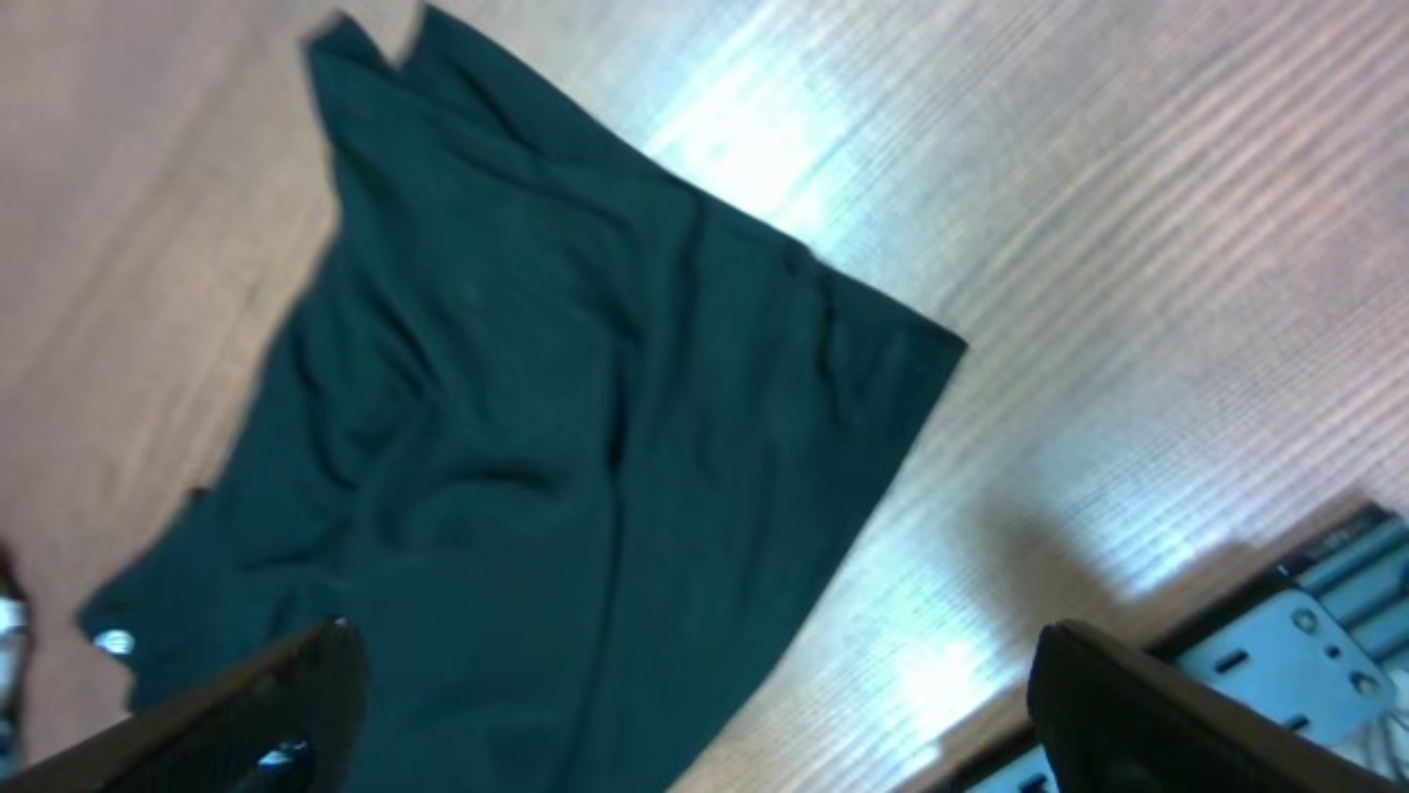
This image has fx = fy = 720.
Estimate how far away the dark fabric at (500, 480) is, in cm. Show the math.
Actual size ≈ 35.2 cm
Opposite edges: (271, 350), (786, 644)
Size in pixels = sqrt((786 - 271)^2 + (644 - 350)^2) = 593 px
Distance = focal length * actual size / size in pixels = 720 * 35.2 / 593 = 42.7 cm
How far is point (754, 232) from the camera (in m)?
0.368
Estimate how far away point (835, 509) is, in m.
0.380
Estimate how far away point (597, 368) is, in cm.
39.1
